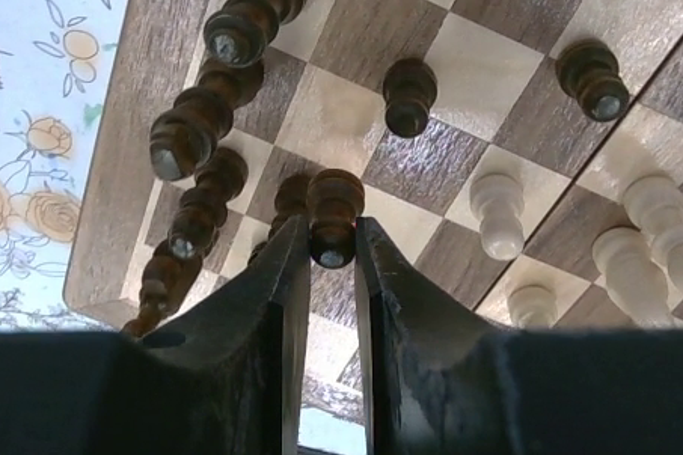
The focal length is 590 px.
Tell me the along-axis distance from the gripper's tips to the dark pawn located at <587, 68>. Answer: about 3.2 cm
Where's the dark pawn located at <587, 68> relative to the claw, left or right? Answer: right
